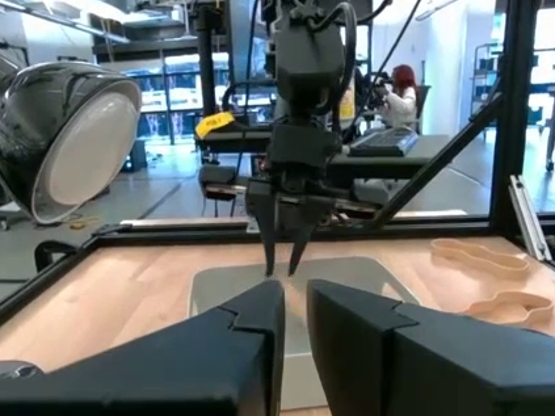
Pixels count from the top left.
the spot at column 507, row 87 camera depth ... 69.1 centimetres
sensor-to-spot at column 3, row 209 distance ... 414.6 centimetres
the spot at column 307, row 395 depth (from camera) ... 34.3 centimetres
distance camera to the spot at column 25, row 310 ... 53.7 centimetres
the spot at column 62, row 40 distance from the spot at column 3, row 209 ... 196.0 centimetres
